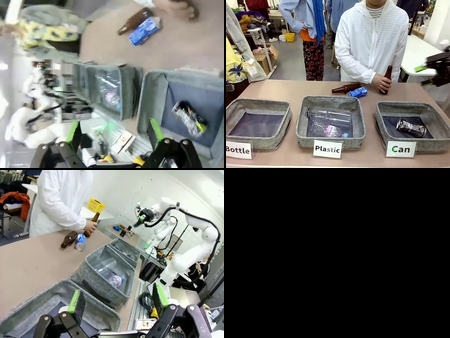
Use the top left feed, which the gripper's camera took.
Going straight from the basket located at (150,91) to the black can located at (187,117) covers 14.7cm.
Of the pair the basket located at (150,91) and the black can located at (187,117), the one farther out is the basket.
Relative to the camera, the point at (49,34) sits at a depth of 92.8cm.
The blue can located at (144,31) has a depth from the camera of 40.0cm.
